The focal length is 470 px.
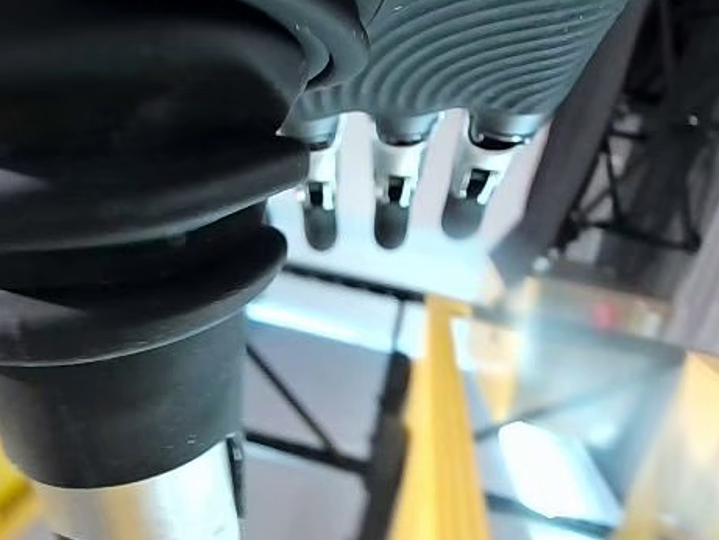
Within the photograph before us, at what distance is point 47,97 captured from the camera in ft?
0.16

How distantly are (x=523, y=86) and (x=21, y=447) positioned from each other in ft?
0.37

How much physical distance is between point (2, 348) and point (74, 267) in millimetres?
14

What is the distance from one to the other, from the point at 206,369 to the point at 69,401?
2.1 cm

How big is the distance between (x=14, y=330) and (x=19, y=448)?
2.9cm

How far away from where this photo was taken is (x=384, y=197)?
0.18 metres

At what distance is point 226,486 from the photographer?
9.4 cm

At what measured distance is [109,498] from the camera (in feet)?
0.26

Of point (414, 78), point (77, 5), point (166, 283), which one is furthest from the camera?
point (414, 78)

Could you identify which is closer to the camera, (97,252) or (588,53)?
(97,252)

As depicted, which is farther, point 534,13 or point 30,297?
point 534,13

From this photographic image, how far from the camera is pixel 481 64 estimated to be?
91mm

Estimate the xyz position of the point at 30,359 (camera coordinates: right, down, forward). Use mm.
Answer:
(-44, 12, 59)

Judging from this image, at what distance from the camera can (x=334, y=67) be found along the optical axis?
0.07m

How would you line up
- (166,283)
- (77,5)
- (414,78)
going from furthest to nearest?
(414,78) → (166,283) → (77,5)

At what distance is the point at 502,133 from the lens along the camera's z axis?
120mm

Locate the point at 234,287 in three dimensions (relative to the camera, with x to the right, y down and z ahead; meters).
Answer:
(-0.019, 0.003, 0.071)

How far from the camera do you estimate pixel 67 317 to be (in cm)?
5.9

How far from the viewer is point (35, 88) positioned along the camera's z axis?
0.05 meters

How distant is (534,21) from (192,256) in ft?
0.22

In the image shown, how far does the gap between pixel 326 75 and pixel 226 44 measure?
0.02m

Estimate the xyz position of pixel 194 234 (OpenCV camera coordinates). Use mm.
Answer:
(-24, -5, 67)

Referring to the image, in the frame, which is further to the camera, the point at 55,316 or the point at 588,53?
the point at 588,53
